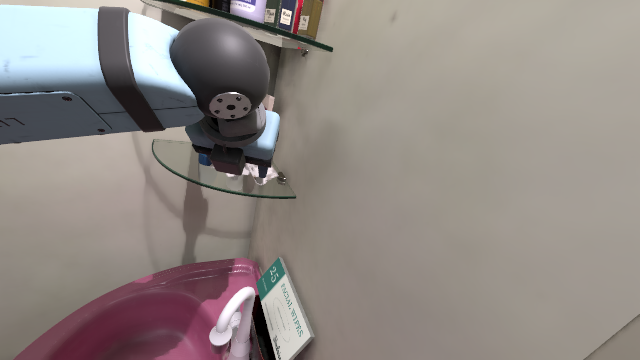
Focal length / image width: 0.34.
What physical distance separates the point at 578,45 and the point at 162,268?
79.5 centimetres

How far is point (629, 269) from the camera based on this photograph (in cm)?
10.0

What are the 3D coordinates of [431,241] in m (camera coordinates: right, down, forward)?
(0.086, 0.048, 0.180)

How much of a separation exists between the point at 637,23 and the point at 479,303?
158 mm

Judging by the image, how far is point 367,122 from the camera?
0.25 metres

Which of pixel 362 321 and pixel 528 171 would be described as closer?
pixel 528 171

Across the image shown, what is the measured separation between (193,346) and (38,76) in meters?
0.56

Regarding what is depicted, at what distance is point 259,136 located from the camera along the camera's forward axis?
0.26m

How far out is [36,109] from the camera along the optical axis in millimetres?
144

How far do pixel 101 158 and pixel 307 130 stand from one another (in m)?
0.41

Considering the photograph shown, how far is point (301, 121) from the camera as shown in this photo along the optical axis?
0.39 meters

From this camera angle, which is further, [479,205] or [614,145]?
[479,205]

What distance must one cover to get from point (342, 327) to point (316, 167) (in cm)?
20.8

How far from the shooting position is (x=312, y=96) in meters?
0.36

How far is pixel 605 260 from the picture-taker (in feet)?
0.35

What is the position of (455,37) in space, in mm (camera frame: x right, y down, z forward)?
(97, -102, 167)

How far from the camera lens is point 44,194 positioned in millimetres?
434

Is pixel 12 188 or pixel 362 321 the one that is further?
pixel 12 188

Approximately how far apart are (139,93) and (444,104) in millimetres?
212

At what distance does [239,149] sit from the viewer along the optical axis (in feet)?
0.86

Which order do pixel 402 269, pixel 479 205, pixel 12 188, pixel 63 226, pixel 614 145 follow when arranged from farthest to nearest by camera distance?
pixel 63 226
pixel 12 188
pixel 402 269
pixel 479 205
pixel 614 145

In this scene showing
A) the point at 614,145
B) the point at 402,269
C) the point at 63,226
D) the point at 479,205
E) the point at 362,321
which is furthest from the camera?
the point at 63,226

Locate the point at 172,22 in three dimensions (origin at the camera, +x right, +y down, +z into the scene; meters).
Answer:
(-0.252, -0.269, 0.398)
